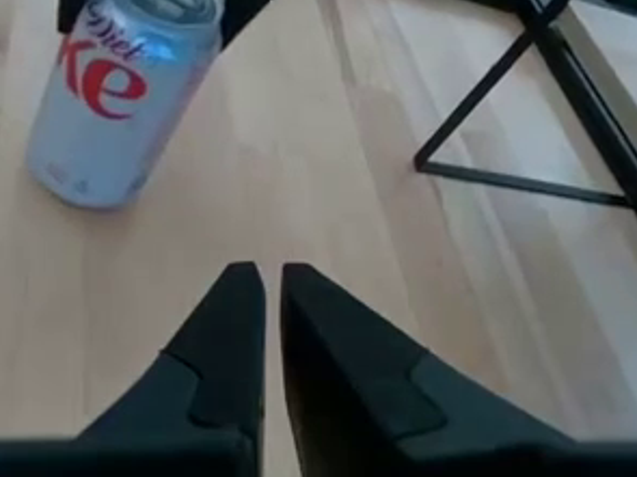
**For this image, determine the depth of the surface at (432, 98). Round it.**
56 centimetres

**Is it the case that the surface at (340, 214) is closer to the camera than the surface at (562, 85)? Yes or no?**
yes

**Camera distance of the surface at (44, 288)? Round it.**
31 centimetres

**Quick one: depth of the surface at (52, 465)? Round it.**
3 centimetres

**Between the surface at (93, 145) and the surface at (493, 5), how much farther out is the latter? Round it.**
40 centimetres

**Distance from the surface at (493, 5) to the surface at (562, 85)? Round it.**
11 centimetres

